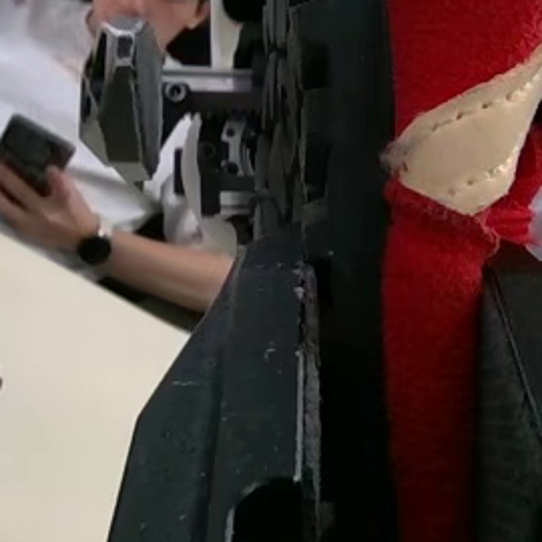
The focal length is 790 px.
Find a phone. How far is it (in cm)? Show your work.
Location: (31, 147)
Edges: (2, 136), (52, 166)
Size in the image = sqrt((52 - 2)^2 + (166 - 136)^2) = 58 px
True size ≈ 6.6 cm
Depth = focal length * true size / size in the image = 790 * 6.6 / 58 = 89.9 cm
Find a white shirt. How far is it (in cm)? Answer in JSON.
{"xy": [17, 37], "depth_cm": 111.5}
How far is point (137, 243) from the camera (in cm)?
99.2
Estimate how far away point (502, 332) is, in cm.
7.1
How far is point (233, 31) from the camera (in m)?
0.232
